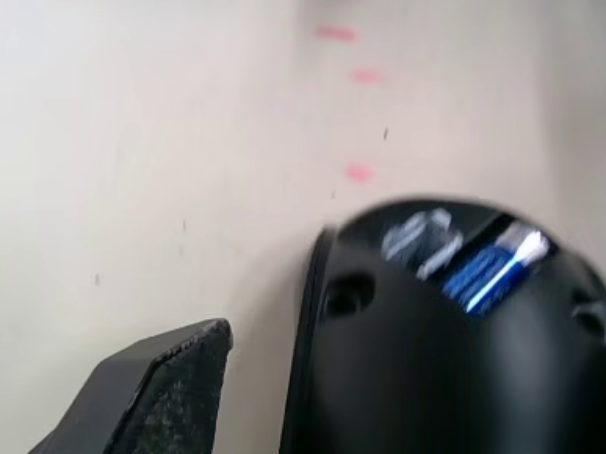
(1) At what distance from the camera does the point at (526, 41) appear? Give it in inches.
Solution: Somewhere near 7.2 inches.
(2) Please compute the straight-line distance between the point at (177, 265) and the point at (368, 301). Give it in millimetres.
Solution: Approximately 47 millimetres.
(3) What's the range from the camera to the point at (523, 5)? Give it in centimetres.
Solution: Roughly 19.4 centimetres.
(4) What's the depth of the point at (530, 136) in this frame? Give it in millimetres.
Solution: Close to 161 millimetres.
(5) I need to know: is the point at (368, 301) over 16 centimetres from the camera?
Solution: No
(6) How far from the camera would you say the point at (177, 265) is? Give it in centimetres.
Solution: I'd say 13.7 centimetres.
